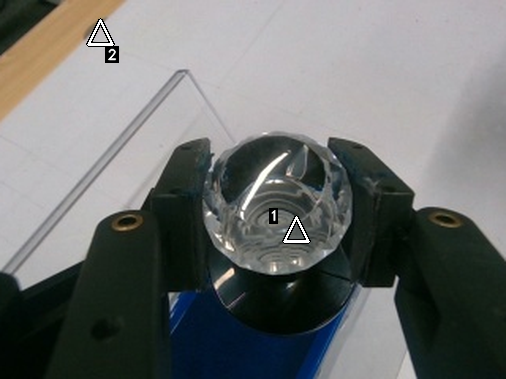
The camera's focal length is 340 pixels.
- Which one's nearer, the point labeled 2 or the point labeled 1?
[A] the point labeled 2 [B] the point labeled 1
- [B]
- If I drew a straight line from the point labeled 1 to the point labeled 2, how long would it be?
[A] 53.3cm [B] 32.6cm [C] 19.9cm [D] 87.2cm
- [B]
